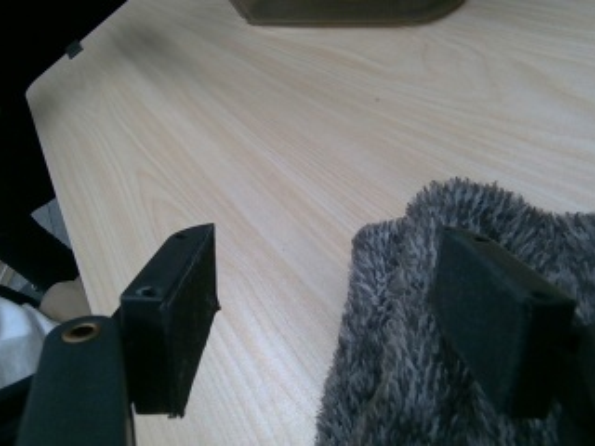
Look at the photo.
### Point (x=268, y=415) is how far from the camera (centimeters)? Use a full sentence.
From the viewpoint of this photo, point (x=268, y=415) is 15.9 centimeters away.

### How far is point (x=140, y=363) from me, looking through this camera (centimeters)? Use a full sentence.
Point (x=140, y=363) lies at roughly 6.9 centimeters from the camera.

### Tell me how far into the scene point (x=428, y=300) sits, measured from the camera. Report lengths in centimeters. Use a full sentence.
Point (x=428, y=300) sits 11.4 centimeters from the camera.

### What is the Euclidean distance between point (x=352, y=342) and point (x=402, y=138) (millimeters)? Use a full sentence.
Measured in 3D, the distance from point (x=352, y=342) to point (x=402, y=138) is 111 millimeters.

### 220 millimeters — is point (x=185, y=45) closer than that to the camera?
no

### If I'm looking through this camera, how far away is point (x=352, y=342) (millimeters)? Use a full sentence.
The estimated depth of point (x=352, y=342) from the camera is 144 millimeters.

